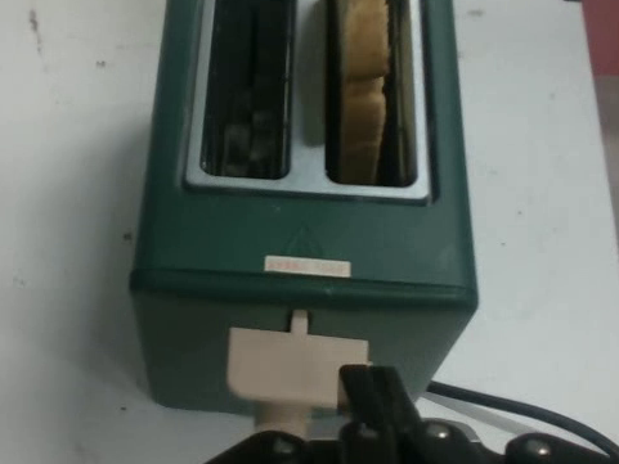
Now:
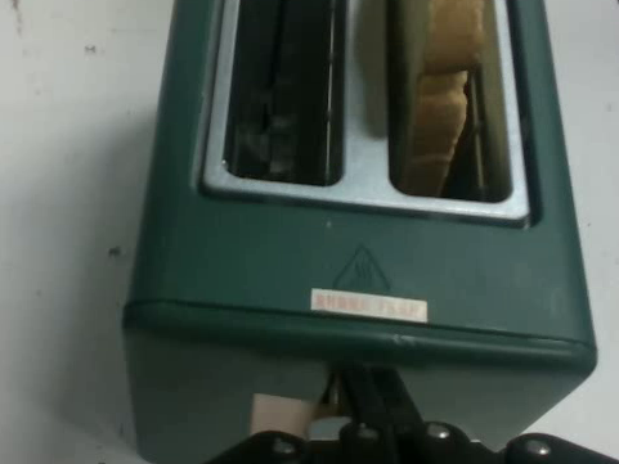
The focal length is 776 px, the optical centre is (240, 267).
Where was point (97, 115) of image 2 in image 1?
[108, 121]
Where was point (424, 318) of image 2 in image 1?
[348, 274]
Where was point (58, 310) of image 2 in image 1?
[82, 286]
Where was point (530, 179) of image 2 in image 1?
[433, 167]
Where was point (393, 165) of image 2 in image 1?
[330, 160]
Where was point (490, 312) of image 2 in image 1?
[398, 268]
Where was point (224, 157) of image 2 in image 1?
[202, 160]
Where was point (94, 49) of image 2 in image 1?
[104, 63]
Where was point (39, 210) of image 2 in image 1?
[63, 204]
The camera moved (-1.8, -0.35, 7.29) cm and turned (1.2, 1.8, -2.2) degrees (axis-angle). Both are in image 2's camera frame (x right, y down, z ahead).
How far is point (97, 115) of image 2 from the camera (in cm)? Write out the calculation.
Same point in image 1: (108, 121)
Lens distortion: small
With the camera's turn undone = (108, 121) rotated by (-1.2, -1.8, 2.2) degrees = (89, 132)
Parallax in y = 132 - 115 = 17 px
Pixels from centre = 132 - 267 = -135 px
Depth = (focal length * move down - pixels from centre * move ahead) / parallax = (776 * (-0.35) - (-135) * 7.29) / 17 = (-271.6 - (-984.15)) / 17 = 712.55 / 17 = 41.9 cm
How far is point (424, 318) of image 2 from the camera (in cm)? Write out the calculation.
Same point in image 1: (348, 274)
Lens distortion: small
With the camera's turn undone = (348, 274) rotated by (-1.2, -1.8, 2.2) degrees = (323, 294)
Parallax in x = 323 - 424 = -101 px
Pixels from centre = 323 - 240 = 83 px
Depth = (focal length * move right - pixels from centre * move ahead) / parallax = (776 * (-1.8) - 83 * 7.29) / (-101) = (-1396.8 - 605.07) / (-101) = -2001.87 / (-101) = 19.8 cm
